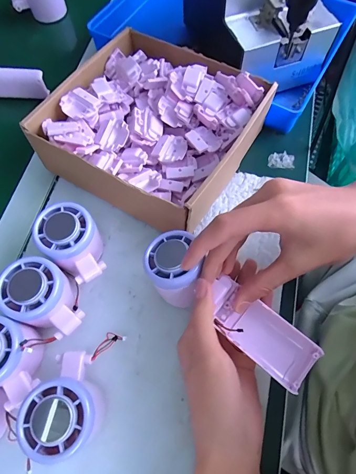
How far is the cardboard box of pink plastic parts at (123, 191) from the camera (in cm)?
36.6
